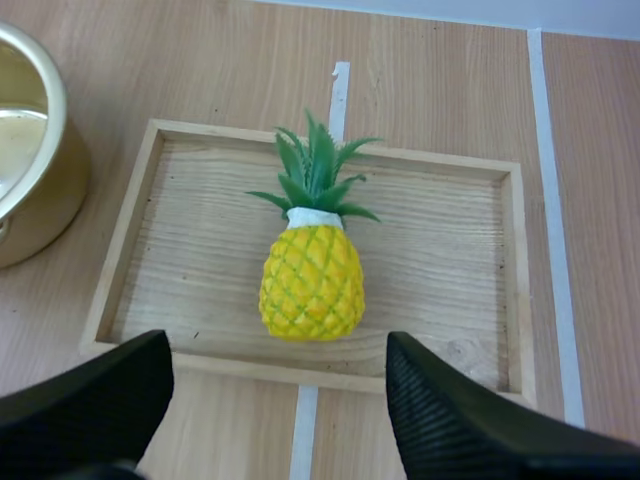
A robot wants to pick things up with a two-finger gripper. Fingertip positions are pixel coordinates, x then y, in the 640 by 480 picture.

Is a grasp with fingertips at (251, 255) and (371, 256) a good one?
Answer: Yes

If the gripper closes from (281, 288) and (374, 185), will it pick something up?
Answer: No

